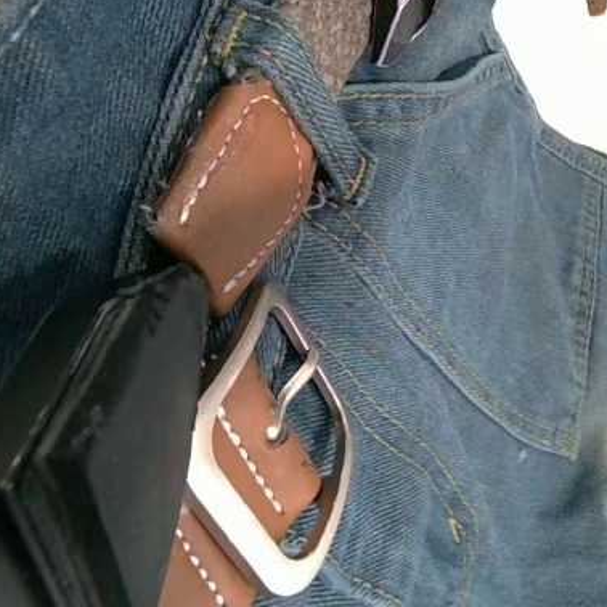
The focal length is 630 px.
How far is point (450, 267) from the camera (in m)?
0.192
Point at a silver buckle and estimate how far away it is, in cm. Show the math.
Location: (277, 574)
Opposite edges: (245, 573), (300, 324)
Size in the image = √((300 − 245)² + (573 − 324)²) = 255 px
Real size ≈ 4.3 cm
Depth = focal length × real size / size in the image = 630 × 4.3 / 255 = 10.6 cm
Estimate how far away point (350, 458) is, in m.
0.130
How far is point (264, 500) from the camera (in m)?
0.105
